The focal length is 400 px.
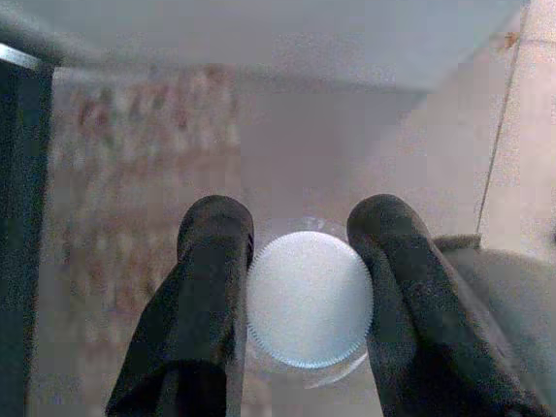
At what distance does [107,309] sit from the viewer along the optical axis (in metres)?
0.75

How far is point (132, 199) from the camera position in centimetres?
70.7

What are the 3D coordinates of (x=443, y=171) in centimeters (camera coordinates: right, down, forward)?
(25.4, -5.7, 60.3)

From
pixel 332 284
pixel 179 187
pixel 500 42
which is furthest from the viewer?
pixel 179 187

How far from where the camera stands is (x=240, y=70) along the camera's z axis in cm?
63.9

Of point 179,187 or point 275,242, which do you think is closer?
point 275,242

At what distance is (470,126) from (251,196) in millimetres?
356

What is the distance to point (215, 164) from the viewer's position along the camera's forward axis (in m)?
0.67

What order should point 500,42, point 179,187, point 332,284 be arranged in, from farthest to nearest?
point 179,187
point 500,42
point 332,284

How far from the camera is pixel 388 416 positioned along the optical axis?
7.7cm

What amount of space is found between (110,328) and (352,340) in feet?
2.55

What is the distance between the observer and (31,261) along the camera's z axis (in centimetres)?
73.9

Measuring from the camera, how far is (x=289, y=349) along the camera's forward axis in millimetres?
81

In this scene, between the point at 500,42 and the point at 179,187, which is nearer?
the point at 500,42

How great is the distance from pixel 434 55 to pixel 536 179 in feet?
0.99

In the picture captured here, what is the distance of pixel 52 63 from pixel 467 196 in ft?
2.41

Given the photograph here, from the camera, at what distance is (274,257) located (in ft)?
0.28

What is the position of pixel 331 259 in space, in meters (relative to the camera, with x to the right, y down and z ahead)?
(0.012, 0.011, 0.086)

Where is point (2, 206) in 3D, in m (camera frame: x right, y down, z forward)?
(-0.490, -0.004, 0.695)

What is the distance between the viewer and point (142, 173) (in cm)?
69.7

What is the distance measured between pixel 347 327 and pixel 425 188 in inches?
22.56
